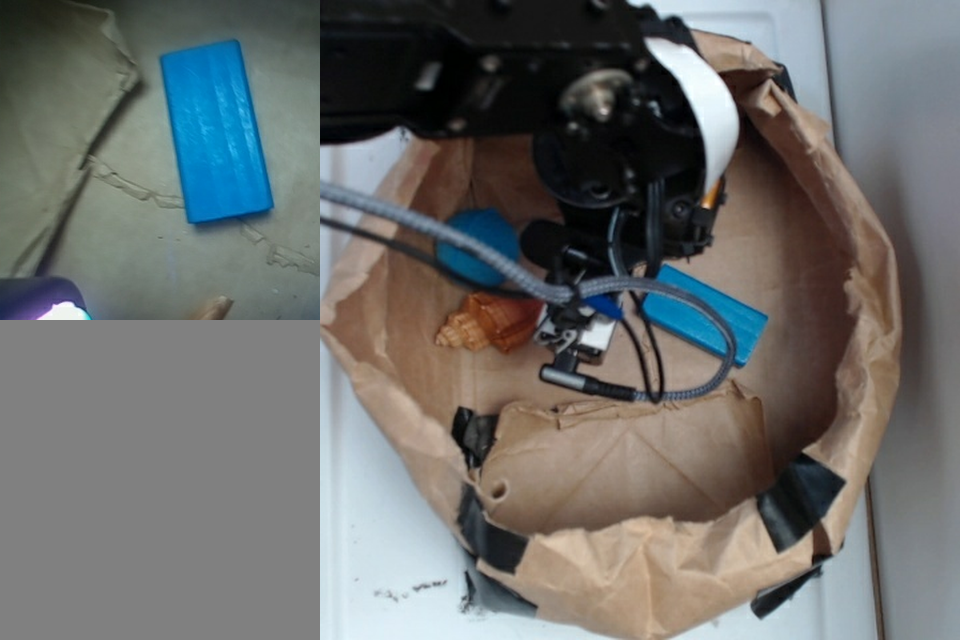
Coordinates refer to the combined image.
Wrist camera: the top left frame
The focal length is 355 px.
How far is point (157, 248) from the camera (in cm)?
13.0
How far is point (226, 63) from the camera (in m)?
0.122
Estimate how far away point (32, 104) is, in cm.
13.7
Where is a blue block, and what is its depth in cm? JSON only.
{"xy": [214, 129], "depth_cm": 11.9}
